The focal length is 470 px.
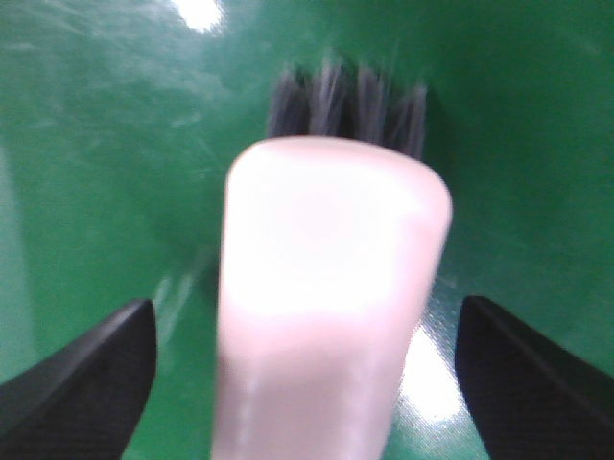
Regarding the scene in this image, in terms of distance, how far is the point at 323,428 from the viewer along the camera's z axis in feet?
0.332

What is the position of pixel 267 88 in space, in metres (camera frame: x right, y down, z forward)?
(-0.011, -0.035, 0.130)

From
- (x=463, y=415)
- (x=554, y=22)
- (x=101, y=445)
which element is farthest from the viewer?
(x=463, y=415)

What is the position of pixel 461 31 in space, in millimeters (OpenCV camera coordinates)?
(39, -47, 122)

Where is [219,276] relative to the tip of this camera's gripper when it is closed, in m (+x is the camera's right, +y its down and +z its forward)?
(-0.028, -0.010, 0.032)

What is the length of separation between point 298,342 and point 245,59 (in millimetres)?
76

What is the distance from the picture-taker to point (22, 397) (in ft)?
0.240

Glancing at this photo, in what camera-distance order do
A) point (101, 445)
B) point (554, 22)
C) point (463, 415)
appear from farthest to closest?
point (463, 415) > point (554, 22) > point (101, 445)

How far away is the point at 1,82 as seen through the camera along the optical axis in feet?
0.439

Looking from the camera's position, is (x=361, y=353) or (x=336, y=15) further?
(x=336, y=15)

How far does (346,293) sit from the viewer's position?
9.2 cm

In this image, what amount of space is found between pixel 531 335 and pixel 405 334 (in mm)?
25

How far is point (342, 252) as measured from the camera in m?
0.089

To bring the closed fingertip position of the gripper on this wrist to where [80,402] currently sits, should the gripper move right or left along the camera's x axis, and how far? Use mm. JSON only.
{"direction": "left", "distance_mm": 39}

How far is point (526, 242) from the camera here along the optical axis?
146 mm

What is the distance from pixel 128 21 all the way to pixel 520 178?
116mm

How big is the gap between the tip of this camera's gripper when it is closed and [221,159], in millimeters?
57

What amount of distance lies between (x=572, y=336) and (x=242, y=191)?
130 mm

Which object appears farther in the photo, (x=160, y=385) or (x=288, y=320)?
(x=160, y=385)

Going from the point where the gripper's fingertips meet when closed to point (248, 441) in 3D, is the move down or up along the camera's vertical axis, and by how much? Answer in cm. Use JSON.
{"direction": "down", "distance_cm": 1.9}

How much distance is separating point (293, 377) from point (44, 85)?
0.345ft

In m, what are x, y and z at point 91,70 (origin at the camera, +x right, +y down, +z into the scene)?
(-0.059, -0.040, 0.131)

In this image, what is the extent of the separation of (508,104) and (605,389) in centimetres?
7.8

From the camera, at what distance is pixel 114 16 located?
12.4 cm

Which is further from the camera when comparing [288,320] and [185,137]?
[185,137]

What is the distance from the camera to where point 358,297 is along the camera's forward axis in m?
0.092

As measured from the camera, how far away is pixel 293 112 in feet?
0.403
